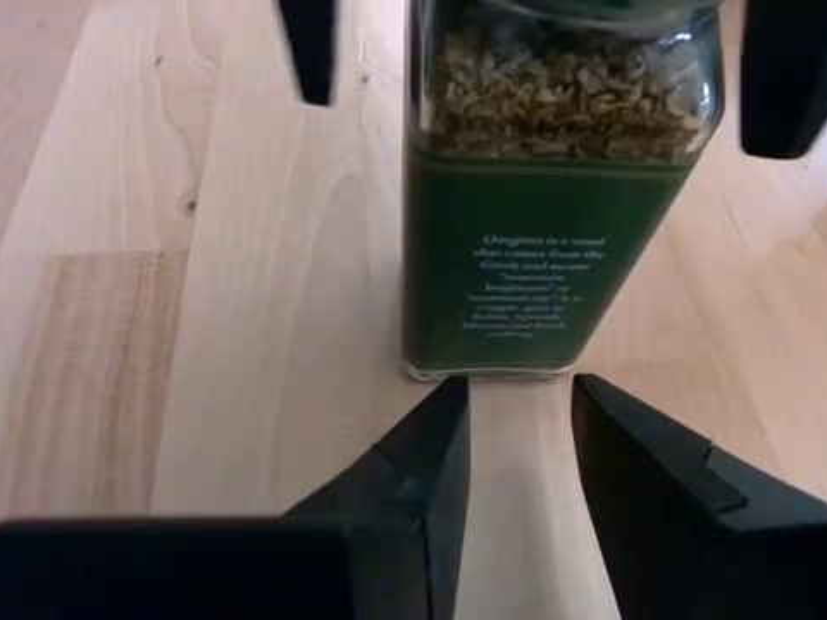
The jar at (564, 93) sits 6.1 cm from the gripper's fingertips.
